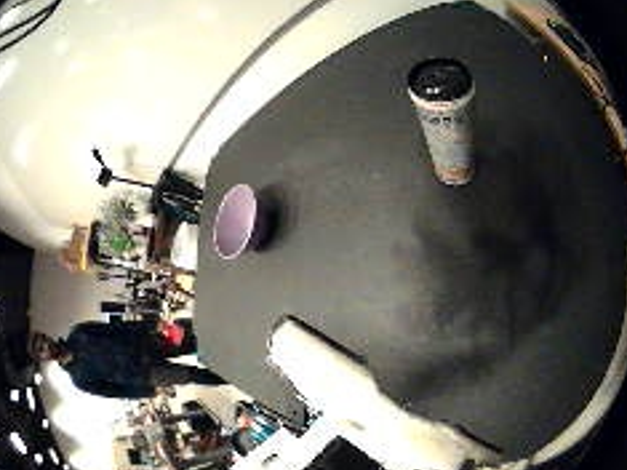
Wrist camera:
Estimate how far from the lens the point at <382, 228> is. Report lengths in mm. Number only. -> 306
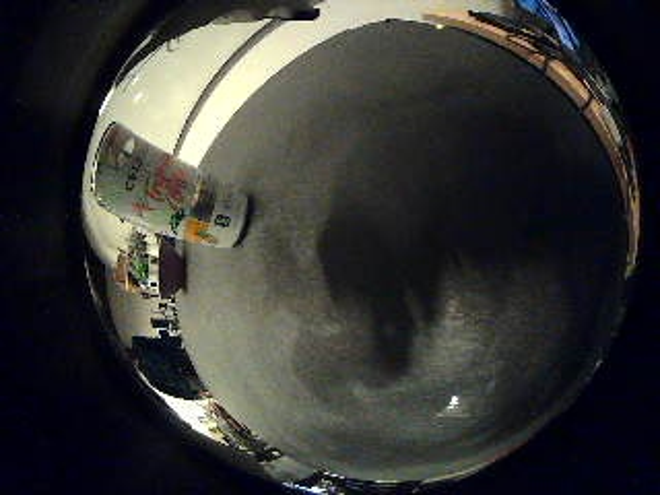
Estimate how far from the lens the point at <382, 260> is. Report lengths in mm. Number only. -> 69
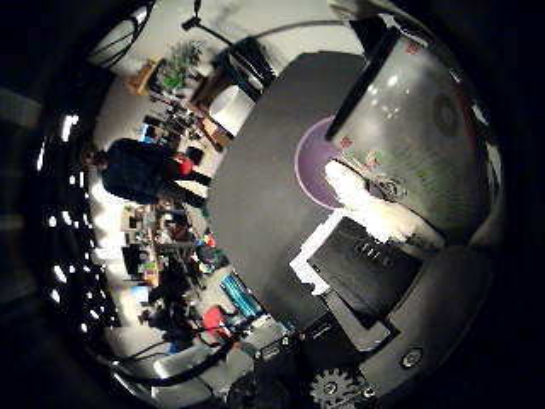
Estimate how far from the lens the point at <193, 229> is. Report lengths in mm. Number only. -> 2246
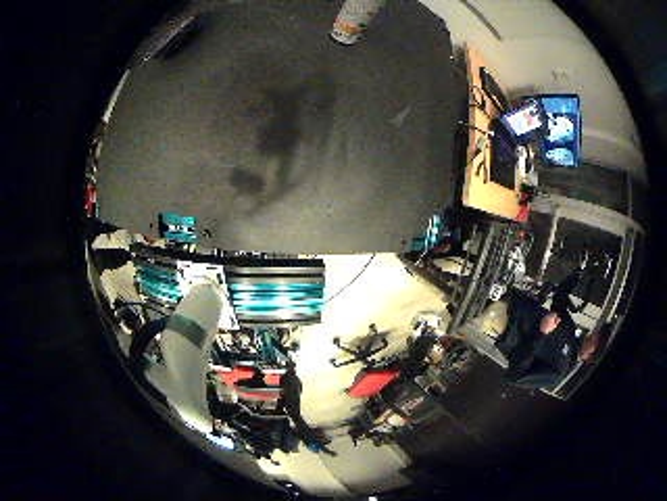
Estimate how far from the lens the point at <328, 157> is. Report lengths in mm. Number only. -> 239
